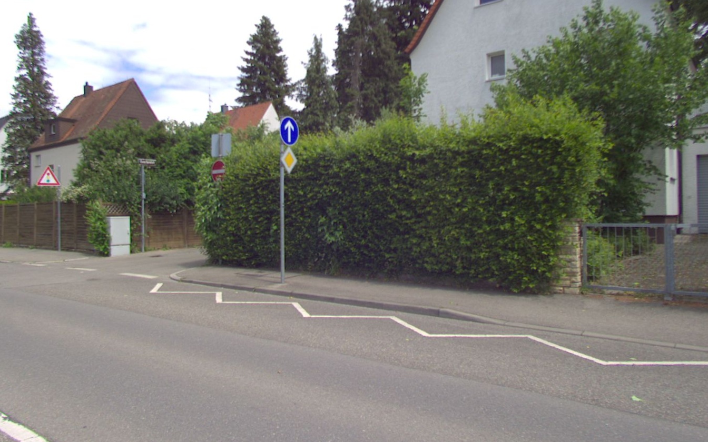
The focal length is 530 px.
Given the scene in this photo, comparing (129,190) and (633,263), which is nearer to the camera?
(633,263)

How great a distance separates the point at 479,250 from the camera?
975cm

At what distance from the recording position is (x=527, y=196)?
9257 mm

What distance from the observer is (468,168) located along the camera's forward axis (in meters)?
9.77

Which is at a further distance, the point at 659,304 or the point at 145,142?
the point at 145,142

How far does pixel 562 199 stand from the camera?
353 inches

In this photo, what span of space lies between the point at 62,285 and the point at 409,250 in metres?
8.15

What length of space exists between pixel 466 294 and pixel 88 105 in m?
40.9

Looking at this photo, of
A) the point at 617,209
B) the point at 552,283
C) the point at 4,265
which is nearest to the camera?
the point at 552,283

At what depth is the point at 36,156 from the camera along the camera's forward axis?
40210mm

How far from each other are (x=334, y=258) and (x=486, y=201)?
3650mm

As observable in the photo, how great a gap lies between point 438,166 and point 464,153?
1.78 ft

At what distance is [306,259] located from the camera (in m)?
12.2

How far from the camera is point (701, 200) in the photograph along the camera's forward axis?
16638 millimetres

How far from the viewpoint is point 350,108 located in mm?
31985

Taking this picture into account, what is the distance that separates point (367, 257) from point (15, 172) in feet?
148

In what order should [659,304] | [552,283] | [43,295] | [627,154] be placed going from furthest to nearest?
[627,154], [43,295], [552,283], [659,304]

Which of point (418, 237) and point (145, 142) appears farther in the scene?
point (145, 142)

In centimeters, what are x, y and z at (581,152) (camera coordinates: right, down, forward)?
(364, -107, 876)

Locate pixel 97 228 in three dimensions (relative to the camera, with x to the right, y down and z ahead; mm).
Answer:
(-8968, 260, 17703)

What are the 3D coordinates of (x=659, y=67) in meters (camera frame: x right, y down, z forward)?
(6.62, -3.28, 11.91)

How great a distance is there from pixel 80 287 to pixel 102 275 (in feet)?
8.10

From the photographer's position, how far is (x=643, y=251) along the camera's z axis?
13.1 m
